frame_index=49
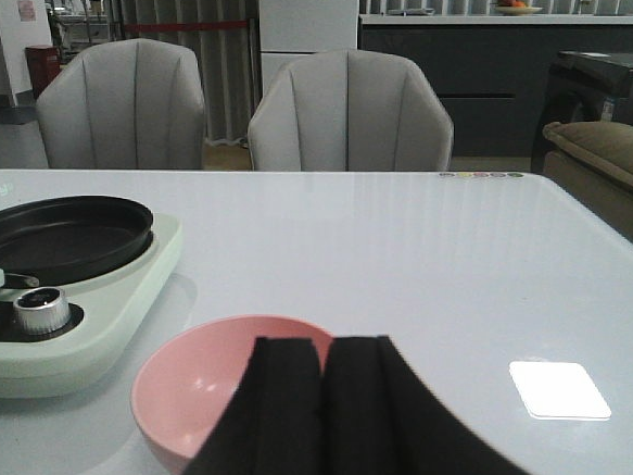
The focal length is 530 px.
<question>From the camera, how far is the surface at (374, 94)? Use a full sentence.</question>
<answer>In this image, the depth of the surface at (374, 94) is roughly 128.9 centimetres.</answer>
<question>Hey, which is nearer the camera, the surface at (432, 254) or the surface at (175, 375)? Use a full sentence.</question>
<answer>Between the surface at (175, 375) and the surface at (432, 254), the nearer to the camera turns out to be the surface at (175, 375).</answer>
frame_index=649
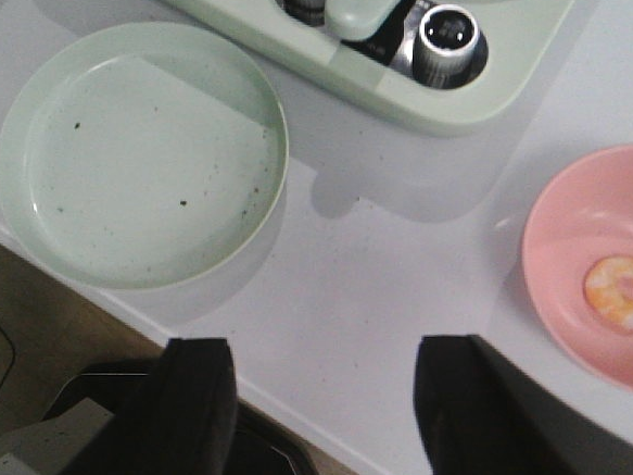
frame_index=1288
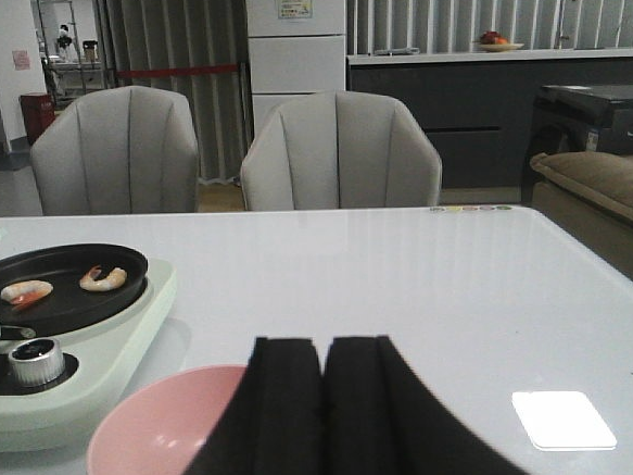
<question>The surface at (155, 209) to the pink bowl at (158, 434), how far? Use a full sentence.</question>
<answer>Taking depth into account, the surface at (155, 209) and the pink bowl at (158, 434) are 133.1 centimetres apart.</answer>
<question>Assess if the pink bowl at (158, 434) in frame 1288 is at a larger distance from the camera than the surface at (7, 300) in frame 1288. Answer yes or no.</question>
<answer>No.</answer>
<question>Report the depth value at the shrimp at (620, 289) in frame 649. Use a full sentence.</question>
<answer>The shrimp at (620, 289) in frame 649 has a depth from the camera of 31.4 centimetres.</answer>
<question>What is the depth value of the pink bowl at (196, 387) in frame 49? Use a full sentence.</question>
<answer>The distance from the camera to the pink bowl at (196, 387) in frame 49 comes out to 35.8 centimetres.</answer>
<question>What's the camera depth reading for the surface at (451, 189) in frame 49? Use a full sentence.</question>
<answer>The distance between the lens and the surface at (451, 189) in frame 49 is 83.2 centimetres.</answer>
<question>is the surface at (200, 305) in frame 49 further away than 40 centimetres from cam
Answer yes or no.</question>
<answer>Yes.</answer>
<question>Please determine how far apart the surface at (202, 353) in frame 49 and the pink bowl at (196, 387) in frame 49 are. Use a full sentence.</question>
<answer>Between the surface at (202, 353) in frame 49 and the pink bowl at (196, 387) in frame 49, the distance is 2.3 centimetres.</answer>
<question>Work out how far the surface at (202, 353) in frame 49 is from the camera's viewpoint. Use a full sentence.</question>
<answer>The surface at (202, 353) in frame 49 has a depth from the camera of 36.6 centimetres.</answer>
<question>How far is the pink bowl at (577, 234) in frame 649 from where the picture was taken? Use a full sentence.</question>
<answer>The depth of the pink bowl at (577, 234) in frame 649 is 32.4 centimetres.</answer>
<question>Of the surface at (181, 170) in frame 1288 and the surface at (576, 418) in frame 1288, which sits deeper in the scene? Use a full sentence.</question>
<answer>Measured from the camera, the farther of the surface at (181, 170) in frame 1288 and the surface at (576, 418) in frame 1288 is the surface at (181, 170) in frame 1288.</answer>
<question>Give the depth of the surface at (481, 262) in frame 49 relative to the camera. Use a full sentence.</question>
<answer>The distance from the camera to the surface at (481, 262) in frame 49 is 59.5 centimetres.</answer>
